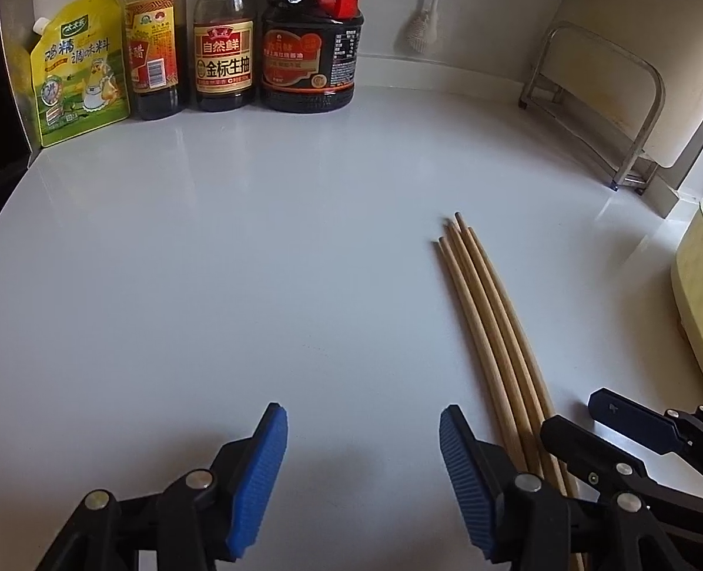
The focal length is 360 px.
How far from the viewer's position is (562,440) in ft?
0.404

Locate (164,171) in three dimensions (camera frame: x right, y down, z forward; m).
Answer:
(-0.151, -0.095, 0.254)

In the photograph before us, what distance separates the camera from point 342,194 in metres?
0.249

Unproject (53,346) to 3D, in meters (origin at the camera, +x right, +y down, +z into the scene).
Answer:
(-0.166, 0.029, 0.148)

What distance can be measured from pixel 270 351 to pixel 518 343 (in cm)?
12.8

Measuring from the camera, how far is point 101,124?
310mm

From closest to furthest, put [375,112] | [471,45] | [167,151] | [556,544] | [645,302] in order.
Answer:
[556,544] < [645,302] < [167,151] < [375,112] < [471,45]

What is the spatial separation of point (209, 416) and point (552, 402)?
16.9cm

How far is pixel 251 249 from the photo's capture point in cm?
20.5

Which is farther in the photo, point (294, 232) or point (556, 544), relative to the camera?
point (294, 232)

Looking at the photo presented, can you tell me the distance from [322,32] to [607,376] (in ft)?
1.154

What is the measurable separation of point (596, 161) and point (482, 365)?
369 millimetres

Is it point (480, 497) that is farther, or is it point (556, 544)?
point (480, 497)

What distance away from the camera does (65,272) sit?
18.1 cm

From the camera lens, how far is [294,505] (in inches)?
4.74

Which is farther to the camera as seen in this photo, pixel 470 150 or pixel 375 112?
pixel 375 112

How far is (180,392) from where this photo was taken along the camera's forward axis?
0.145 m

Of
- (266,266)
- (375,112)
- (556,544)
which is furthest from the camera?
(375,112)

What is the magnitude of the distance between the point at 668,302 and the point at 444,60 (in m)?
0.399

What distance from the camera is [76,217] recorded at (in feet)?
0.704

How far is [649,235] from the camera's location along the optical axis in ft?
0.972

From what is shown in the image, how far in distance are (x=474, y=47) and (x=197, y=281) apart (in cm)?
46.5

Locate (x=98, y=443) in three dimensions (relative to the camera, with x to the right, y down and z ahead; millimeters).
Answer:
(-116, 68, 122)
